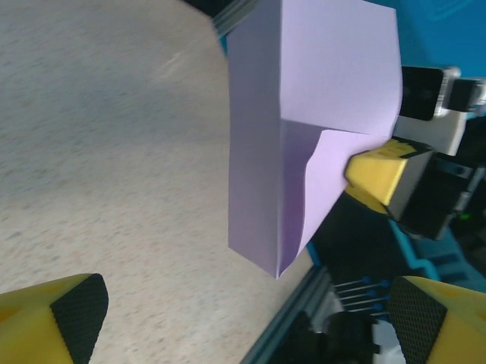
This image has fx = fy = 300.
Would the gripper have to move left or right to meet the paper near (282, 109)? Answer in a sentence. Relative to the end effector, the paper near (282, 109) falls on the right.
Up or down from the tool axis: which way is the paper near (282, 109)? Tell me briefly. Move up.
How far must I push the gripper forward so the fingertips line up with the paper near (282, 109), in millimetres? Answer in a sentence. The approach-axis offset between the TCP and the paper near (282, 109) is 116mm.
